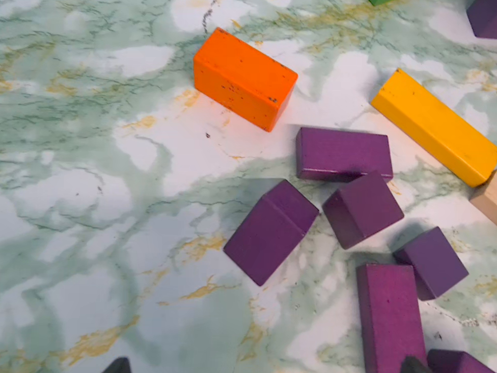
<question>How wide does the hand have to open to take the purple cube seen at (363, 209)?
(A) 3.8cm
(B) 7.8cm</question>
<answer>(A)</answer>
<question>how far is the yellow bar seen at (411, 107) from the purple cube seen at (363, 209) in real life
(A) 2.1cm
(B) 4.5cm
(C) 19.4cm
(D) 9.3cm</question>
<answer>(D)</answer>
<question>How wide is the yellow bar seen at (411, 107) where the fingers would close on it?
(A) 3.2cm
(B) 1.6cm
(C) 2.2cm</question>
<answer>(A)</answer>
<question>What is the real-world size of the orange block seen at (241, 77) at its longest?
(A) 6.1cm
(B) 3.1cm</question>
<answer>(A)</answer>
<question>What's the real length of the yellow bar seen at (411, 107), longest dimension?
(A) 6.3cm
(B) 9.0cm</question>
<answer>(B)</answer>
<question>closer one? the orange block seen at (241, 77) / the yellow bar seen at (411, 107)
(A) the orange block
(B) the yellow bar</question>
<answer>(A)</answer>
